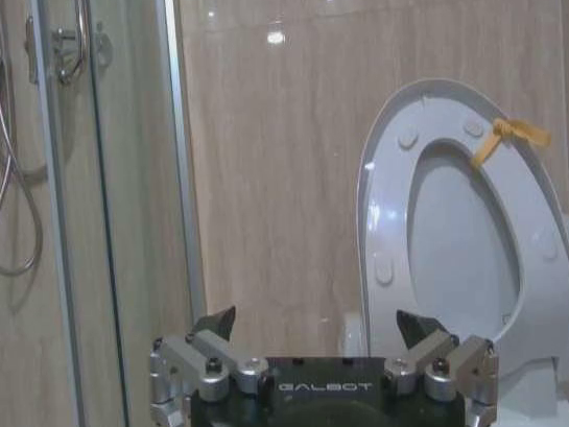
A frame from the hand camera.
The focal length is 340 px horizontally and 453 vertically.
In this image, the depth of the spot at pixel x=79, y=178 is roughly 0.566 meters.
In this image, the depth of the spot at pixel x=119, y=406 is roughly 0.625 meters.
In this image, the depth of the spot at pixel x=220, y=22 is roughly 0.976 meters.
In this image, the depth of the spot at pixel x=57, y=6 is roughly 0.551 meters.
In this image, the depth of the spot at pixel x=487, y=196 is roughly 0.646 meters.
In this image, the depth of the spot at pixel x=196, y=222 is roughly 0.979 meters.
